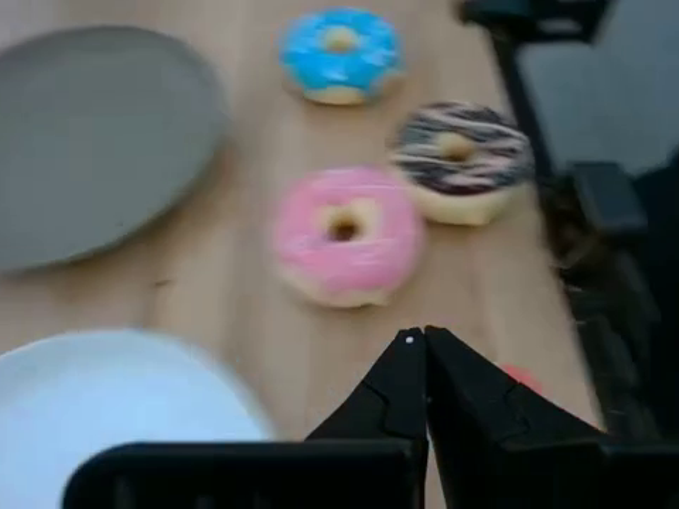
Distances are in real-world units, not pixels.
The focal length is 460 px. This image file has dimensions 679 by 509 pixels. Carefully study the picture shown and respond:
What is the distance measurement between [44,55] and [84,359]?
0.24 metres

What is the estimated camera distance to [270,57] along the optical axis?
0.37 m

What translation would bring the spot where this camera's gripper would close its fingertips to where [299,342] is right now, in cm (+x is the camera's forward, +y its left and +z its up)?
(13.9, 4.0, -2.7)

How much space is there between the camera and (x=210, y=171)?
0.31 metres

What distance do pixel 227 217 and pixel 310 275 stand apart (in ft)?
0.28

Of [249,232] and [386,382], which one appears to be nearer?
[386,382]

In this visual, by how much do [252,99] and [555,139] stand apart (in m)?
0.22

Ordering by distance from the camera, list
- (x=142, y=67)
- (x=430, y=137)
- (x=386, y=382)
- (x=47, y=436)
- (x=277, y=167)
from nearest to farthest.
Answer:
(x=386, y=382), (x=47, y=436), (x=430, y=137), (x=277, y=167), (x=142, y=67)

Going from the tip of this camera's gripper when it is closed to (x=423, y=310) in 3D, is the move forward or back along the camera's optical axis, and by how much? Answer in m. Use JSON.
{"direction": "forward", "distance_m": 0.144}

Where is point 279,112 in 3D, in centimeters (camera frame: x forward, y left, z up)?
(33.5, 4.3, 10.2)

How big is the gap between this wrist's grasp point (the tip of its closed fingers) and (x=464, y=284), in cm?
16.0

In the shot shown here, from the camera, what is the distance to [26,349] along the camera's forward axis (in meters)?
0.23

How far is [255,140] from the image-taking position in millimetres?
323

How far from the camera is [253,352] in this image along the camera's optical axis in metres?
0.25

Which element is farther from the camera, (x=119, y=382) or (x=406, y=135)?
(x=406, y=135)

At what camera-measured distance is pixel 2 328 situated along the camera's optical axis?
263mm

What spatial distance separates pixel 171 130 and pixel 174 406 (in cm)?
18.6

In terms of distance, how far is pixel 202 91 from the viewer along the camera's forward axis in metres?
0.32

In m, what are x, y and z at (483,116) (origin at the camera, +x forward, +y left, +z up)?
(0.269, -0.086, 0.083)

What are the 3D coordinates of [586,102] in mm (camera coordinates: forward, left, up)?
(319, -179, 111)

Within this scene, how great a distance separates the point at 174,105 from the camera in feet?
1.08

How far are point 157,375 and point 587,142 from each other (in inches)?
11.72

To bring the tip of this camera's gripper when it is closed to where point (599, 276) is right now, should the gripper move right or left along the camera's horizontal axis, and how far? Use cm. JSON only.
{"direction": "right", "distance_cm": 11.3}

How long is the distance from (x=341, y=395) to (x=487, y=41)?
0.987ft

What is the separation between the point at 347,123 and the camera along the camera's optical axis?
1.069ft

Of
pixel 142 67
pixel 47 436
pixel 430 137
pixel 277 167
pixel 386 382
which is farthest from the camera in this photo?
pixel 142 67

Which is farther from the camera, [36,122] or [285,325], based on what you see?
[36,122]
